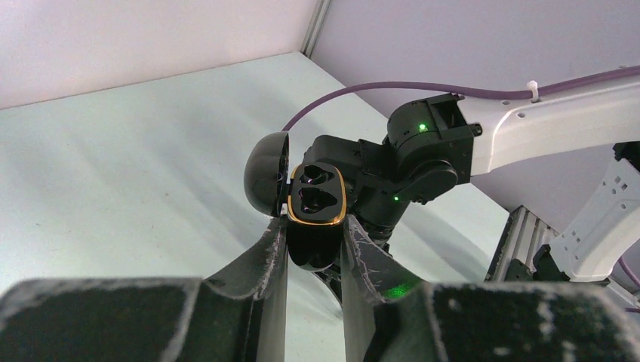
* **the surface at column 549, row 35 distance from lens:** 64 centimetres
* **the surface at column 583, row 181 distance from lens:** 71 centimetres
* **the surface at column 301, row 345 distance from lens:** 3 centimetres
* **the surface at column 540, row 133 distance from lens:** 28 centimetres
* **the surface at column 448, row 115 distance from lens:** 30 centimetres
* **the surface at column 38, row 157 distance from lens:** 44 centimetres
